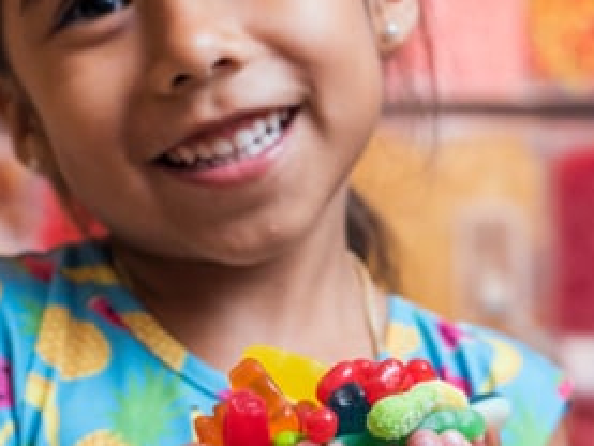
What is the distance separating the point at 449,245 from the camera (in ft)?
5.35

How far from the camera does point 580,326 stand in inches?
63.9

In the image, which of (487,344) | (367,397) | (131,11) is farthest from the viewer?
(487,344)

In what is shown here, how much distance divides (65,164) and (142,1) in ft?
0.28

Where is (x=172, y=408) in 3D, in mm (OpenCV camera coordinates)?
(-58, 86, 895)

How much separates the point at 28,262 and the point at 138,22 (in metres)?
0.17

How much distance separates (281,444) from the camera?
67 cm

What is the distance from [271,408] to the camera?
0.68 meters

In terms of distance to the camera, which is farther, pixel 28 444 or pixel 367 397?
pixel 28 444

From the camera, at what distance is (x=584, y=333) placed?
1.62 m

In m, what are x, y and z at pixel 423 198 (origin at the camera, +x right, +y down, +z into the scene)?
(0.11, -0.02, 1.63)

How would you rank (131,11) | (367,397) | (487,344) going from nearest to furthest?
1. (367,397)
2. (131,11)
3. (487,344)

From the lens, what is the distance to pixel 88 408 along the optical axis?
884 millimetres

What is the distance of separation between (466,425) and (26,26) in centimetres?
31

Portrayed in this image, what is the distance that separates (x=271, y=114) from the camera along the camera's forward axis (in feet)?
2.82

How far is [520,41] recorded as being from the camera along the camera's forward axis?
168 cm

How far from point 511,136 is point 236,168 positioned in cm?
84

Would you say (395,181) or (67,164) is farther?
(395,181)

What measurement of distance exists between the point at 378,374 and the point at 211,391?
0.72 ft

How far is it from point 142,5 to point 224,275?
5.9 inches

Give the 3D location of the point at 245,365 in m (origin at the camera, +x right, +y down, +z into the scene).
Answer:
(-0.02, 0.05, 0.70)

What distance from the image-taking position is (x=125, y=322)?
924mm

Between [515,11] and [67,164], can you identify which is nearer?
[67,164]
